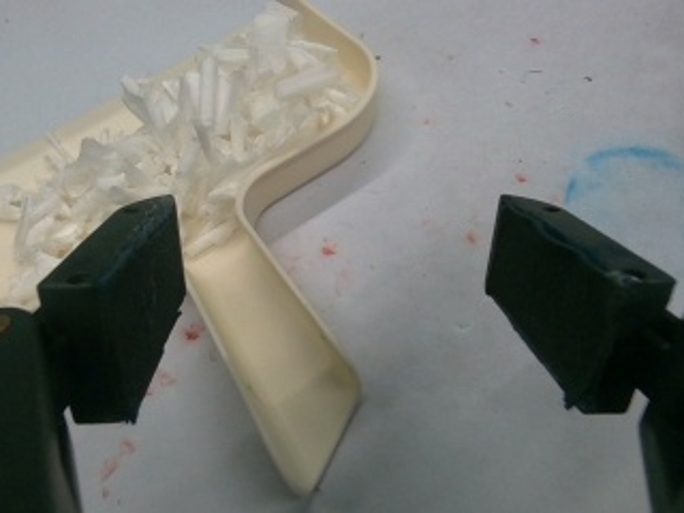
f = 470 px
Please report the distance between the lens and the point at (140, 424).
About 131 mm
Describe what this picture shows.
Two dark gripper fingers are open above a pale, stained surface, beside a cream container with a narrow spout holding a pile of white pieces.
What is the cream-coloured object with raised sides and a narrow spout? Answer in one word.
Tray
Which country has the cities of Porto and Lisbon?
Portugal
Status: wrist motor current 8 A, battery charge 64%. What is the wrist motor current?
The wrist motor current is 8 A.
